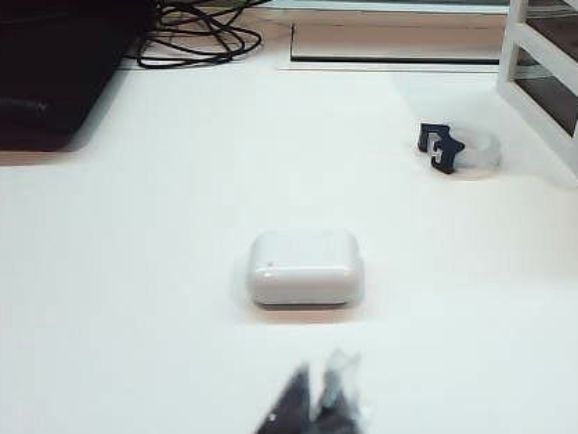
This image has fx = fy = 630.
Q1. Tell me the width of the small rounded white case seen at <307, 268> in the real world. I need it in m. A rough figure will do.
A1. 0.04

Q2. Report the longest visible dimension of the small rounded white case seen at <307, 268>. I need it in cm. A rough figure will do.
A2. 6

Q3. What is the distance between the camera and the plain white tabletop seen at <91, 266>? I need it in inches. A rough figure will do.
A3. 13

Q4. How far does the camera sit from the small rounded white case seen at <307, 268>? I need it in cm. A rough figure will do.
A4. 30

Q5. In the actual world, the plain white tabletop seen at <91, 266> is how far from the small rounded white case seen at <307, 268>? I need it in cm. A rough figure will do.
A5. 12

